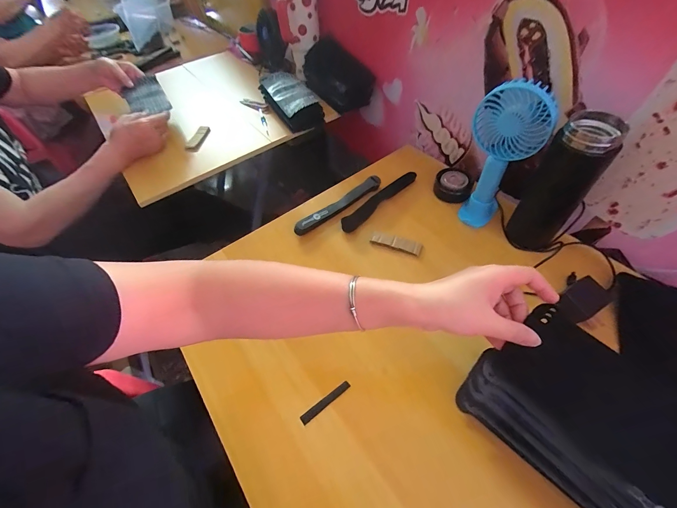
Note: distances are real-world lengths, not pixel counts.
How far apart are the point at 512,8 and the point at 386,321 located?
0.53 m

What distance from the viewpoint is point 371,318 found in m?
0.28

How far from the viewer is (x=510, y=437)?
1.053 feet

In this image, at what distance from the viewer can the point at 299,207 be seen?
594 mm

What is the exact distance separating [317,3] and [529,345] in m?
1.00

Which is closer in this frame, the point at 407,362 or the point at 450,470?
the point at 450,470

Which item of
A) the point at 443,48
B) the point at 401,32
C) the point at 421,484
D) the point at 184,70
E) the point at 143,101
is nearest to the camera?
the point at 421,484

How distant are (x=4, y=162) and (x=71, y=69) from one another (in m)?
0.46

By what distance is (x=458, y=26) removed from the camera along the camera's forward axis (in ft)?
1.84

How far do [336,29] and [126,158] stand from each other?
704 millimetres

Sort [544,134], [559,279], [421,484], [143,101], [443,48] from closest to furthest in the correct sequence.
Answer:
1. [421,484]
2. [544,134]
3. [559,279]
4. [443,48]
5. [143,101]

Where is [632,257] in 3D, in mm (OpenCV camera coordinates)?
(481, 6, 486)

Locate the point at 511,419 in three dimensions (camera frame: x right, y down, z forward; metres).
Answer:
(0.179, 0.172, 0.307)

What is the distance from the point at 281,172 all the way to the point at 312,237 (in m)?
0.50

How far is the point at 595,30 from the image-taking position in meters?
0.41

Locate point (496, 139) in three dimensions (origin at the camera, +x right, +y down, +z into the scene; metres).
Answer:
(0.245, -0.178, 0.460)

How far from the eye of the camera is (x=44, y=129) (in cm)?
204.3

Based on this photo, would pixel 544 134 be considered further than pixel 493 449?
Yes

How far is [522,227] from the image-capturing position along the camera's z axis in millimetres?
496

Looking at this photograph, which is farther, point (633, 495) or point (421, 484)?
point (421, 484)

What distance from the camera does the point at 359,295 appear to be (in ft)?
0.88

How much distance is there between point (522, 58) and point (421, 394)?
0.55 meters

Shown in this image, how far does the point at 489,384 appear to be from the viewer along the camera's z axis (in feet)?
1.01
